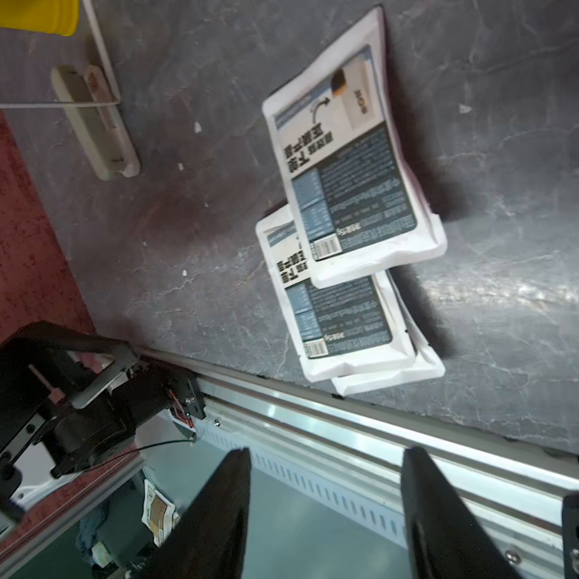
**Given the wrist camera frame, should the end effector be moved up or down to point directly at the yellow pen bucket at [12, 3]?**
up

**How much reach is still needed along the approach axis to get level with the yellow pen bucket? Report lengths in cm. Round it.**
31

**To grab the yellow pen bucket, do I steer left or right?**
left

